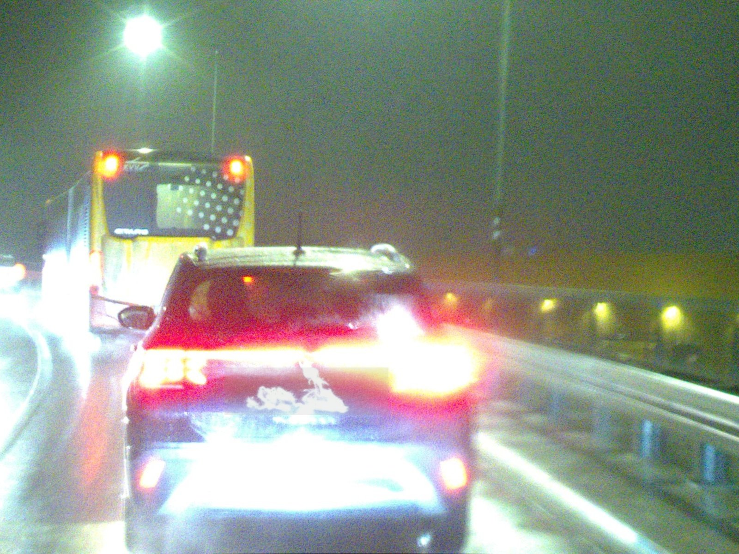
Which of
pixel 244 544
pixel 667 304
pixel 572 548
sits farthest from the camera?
pixel 667 304

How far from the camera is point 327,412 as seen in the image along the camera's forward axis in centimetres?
680

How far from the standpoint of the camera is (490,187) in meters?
7.19

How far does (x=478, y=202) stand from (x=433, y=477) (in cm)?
120

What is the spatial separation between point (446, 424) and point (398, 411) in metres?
0.22

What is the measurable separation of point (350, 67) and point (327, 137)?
1.17 feet

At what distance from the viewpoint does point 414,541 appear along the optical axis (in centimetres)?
681

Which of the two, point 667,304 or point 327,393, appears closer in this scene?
point 327,393

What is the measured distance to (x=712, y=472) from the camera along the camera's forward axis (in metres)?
9.54

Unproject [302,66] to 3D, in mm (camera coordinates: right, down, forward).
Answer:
(-292, -914, 6911)

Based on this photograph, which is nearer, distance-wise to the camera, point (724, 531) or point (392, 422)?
point (392, 422)

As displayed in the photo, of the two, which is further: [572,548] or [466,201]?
[572,548]

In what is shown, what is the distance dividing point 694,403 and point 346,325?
2.97 m

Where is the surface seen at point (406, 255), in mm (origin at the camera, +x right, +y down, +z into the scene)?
(159, -95, 6857)

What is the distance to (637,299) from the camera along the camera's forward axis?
20.5m

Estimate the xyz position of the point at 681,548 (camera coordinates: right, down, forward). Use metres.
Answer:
(1.56, 1.35, 7.98)

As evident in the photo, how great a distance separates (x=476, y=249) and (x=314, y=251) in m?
0.71

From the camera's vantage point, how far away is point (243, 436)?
6.78m

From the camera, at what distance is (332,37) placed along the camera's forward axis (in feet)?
21.7

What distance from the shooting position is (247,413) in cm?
677

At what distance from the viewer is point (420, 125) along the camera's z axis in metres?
6.86

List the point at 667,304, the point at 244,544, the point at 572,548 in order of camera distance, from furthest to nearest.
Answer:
the point at 667,304
the point at 572,548
the point at 244,544

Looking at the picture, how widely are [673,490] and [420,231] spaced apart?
370 centimetres
